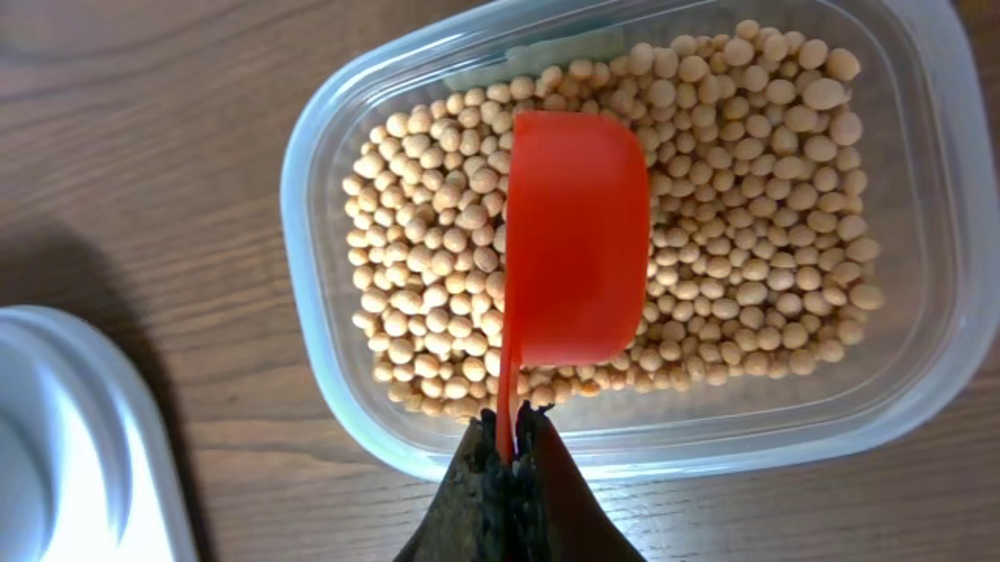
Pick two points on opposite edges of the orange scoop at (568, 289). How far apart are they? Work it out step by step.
True size ≈ 3.0 cm
Opposite edges: (506, 286), (642, 293)
Size in pixels = √((642 − 506)² + (293 − 286)²) = 136 px
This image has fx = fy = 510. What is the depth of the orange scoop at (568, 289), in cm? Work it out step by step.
Depth = focal length × true size ÷ size in pixels = 510 × 3.0 ÷ 136 = 11.2 cm
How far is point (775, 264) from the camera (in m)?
0.13
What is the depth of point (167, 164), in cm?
23.3
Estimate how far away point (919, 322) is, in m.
0.11
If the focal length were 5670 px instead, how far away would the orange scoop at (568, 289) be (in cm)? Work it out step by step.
Depth = focal length × true size ÷ size in pixels = 5670 × 3.0 ÷ 136 = 125.1 cm
